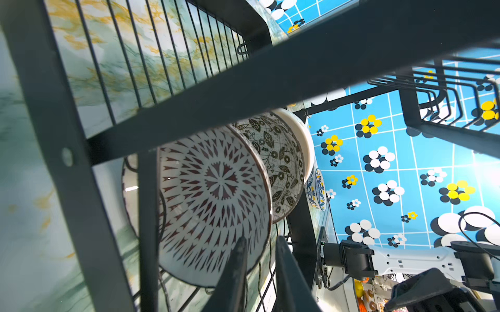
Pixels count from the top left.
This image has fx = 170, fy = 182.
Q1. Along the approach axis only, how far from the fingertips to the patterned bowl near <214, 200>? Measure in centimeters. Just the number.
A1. 5.4

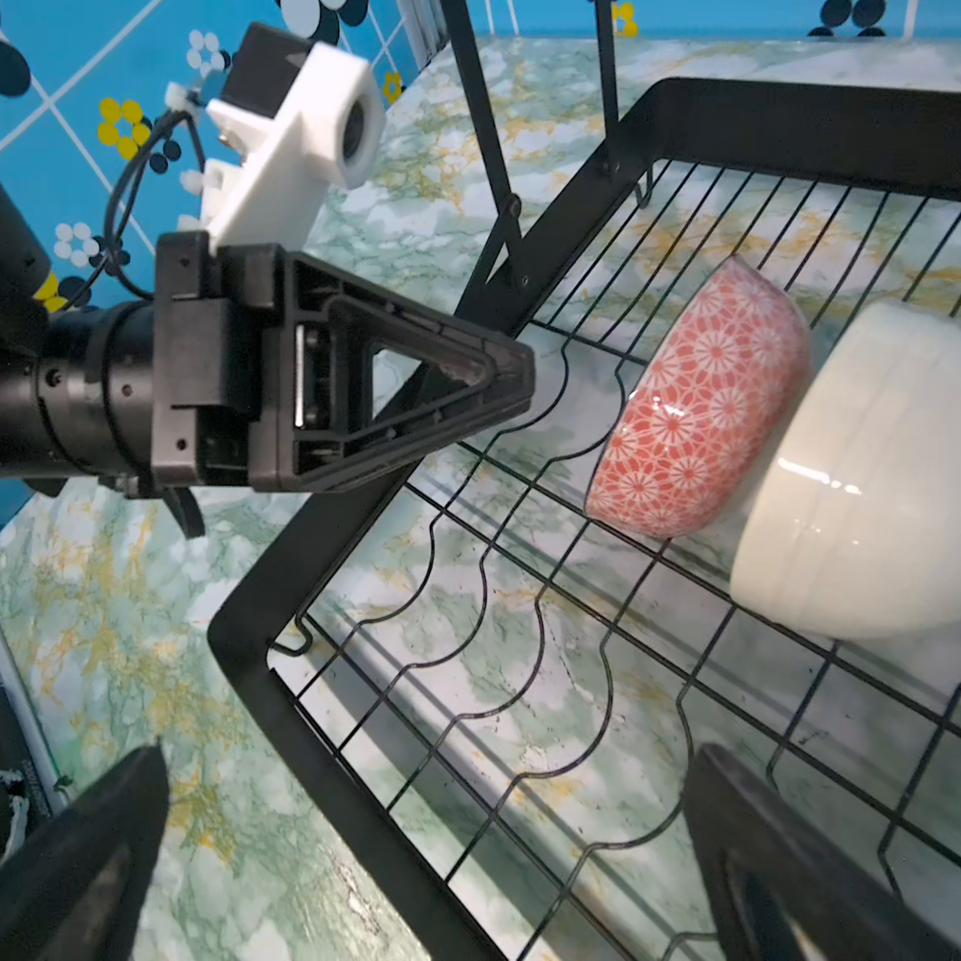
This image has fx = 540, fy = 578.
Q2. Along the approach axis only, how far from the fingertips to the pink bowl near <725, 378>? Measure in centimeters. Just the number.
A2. 11.5

